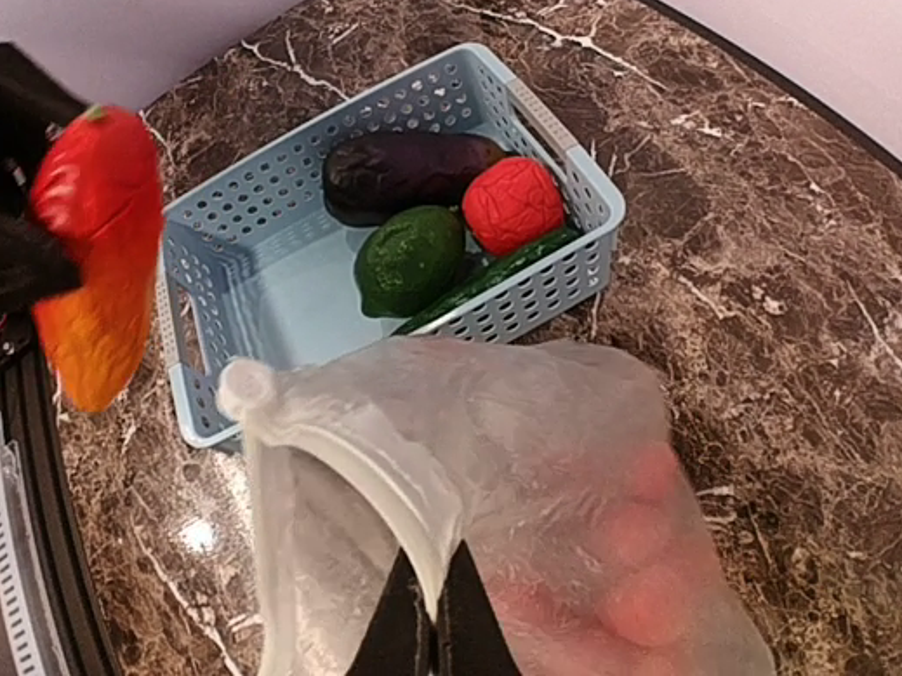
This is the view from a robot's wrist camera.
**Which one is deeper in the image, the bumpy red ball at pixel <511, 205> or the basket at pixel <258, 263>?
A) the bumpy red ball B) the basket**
B

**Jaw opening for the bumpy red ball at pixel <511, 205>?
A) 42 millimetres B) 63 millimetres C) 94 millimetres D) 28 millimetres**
B

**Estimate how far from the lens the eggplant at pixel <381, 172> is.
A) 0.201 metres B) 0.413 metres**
B

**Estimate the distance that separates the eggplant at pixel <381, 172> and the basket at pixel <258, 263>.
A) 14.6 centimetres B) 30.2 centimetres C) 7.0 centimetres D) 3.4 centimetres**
A

